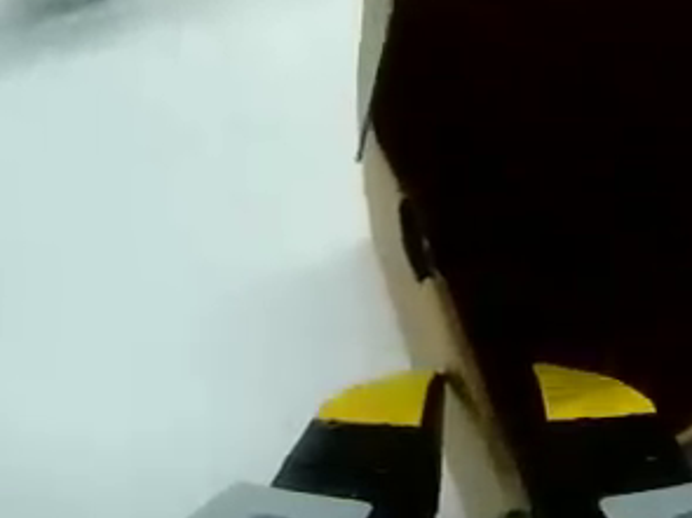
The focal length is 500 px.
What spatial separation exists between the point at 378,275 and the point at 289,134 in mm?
118

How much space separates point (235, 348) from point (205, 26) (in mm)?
310

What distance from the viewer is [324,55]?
0.36 metres

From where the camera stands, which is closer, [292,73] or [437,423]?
[437,423]

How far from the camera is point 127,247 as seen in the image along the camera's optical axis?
0.26m

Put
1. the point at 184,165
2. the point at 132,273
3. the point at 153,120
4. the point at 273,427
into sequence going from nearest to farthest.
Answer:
the point at 273,427
the point at 132,273
the point at 184,165
the point at 153,120

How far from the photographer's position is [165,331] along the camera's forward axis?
22.9 cm

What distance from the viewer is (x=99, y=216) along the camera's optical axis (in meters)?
0.27

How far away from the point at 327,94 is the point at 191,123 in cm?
9.7

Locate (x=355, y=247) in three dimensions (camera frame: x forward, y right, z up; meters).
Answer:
(0.250, 0.005, 0.006)

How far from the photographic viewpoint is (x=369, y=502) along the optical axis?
0.240 ft

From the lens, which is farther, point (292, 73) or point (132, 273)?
point (292, 73)

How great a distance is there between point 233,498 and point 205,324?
0.539 feet

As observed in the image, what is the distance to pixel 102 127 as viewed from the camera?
32.5cm

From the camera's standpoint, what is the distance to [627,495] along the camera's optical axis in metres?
0.06

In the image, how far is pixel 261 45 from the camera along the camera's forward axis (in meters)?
0.37

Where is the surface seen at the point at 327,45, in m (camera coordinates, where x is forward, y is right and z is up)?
(0.368, -0.020, 0.166)

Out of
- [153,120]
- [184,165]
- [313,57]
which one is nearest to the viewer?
[184,165]

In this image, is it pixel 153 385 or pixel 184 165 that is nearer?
pixel 153 385

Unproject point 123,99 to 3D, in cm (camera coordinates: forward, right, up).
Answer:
(34.5, -18.0, 10.9)

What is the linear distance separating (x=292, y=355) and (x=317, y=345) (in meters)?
0.01

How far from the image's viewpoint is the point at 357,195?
0.27 m

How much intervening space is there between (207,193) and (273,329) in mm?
97
